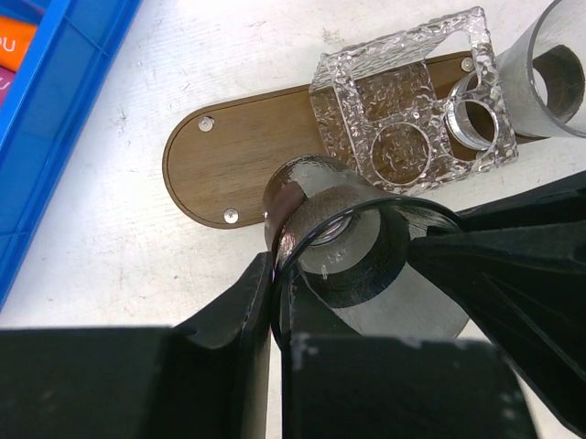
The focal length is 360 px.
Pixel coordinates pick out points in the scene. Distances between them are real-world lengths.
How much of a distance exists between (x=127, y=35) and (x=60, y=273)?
215mm

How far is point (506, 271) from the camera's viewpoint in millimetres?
105

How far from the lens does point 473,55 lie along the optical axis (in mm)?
216

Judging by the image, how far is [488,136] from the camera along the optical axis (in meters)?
0.227

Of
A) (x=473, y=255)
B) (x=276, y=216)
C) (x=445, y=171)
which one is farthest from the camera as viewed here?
(x=445, y=171)

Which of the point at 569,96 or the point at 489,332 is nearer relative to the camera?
the point at 489,332

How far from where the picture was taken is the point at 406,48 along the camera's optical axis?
0.710 ft

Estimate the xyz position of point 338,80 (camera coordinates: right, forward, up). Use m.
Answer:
(0.028, 0.211, 0.084)

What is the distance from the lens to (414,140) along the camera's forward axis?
0.219 meters

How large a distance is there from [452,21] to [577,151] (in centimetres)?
21.8

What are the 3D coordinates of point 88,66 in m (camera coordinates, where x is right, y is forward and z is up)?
(-0.162, 0.284, 0.126)

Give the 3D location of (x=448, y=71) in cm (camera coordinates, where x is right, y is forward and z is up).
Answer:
(13.0, 29.6, 12.6)

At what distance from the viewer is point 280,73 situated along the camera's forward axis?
12.38 inches

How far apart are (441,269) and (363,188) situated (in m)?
0.042

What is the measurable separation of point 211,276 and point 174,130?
0.128 m

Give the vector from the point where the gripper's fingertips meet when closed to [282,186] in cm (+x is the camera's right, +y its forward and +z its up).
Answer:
(0.0, 4.1, 3.7)

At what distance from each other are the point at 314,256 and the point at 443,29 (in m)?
0.158

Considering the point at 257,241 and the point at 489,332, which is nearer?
the point at 489,332

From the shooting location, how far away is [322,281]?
0.176 m

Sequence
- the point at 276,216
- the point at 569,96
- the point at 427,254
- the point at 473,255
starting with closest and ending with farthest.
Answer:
1. the point at 473,255
2. the point at 427,254
3. the point at 276,216
4. the point at 569,96

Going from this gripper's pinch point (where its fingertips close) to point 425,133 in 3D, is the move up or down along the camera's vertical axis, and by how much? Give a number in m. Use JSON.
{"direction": "up", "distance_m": 0.072}

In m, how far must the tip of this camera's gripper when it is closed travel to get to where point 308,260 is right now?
0.032

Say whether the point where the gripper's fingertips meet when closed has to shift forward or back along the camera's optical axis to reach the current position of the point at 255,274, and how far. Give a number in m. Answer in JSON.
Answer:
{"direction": "back", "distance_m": 0.032}

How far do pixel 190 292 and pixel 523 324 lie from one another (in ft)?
0.873

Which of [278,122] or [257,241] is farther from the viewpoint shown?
[257,241]

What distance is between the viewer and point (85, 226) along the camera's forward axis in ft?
1.021

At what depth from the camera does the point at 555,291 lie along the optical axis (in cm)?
9.6
